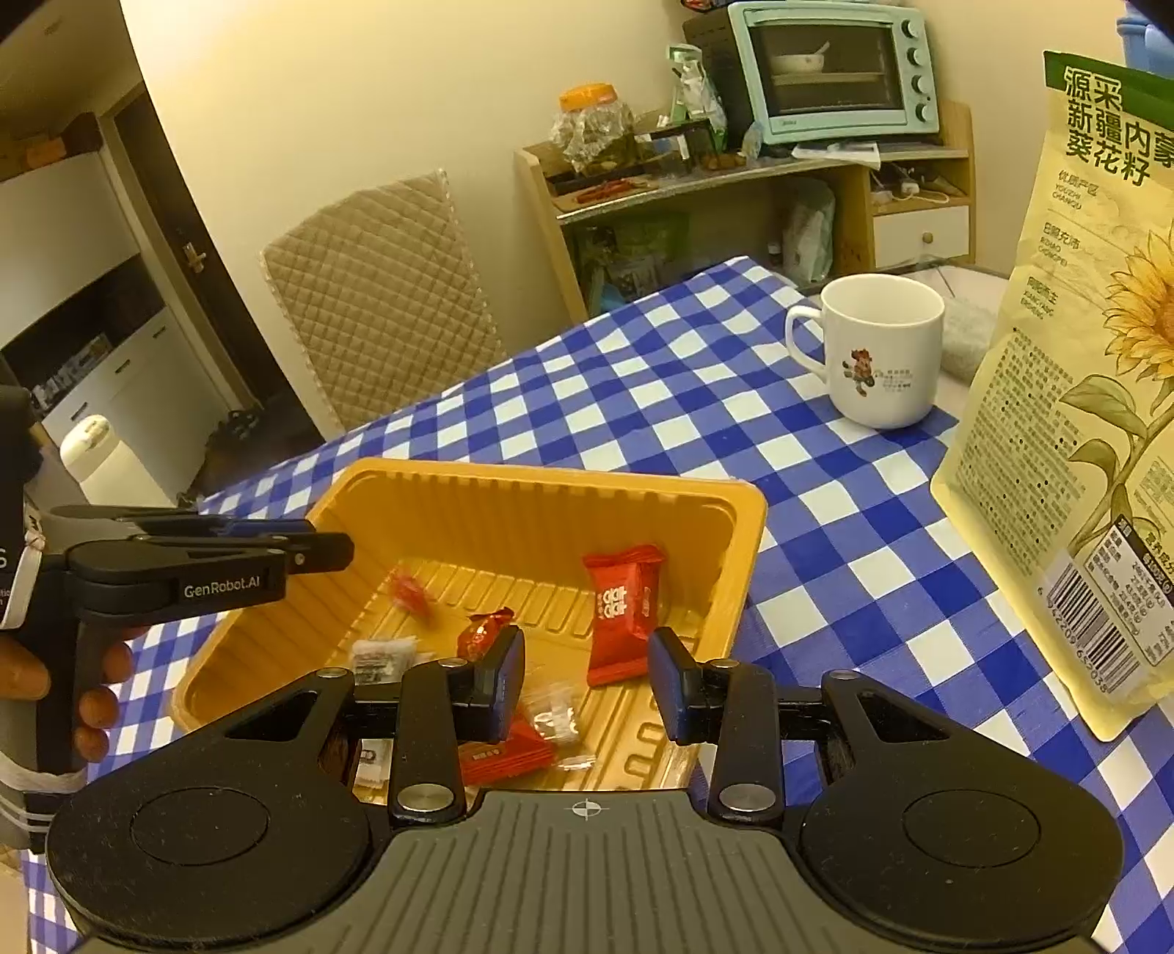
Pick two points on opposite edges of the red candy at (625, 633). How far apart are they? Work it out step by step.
Actual size ≈ 6.1 cm
Edge pixels: (623, 552), (627, 678)
Size in the image = √((627 - 623)² + (678 - 552)²) = 126 px
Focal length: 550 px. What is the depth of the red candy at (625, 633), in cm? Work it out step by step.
Depth = focal length · actual size / size in the image = 550 · 6.1 / 126 = 26.6 cm
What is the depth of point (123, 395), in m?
1.818
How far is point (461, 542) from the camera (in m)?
0.334
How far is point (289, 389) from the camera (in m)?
2.848
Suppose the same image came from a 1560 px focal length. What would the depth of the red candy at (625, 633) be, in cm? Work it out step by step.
Depth = focal length · actual size / size in the image = 1560 · 6.1 / 126 = 75.5 cm
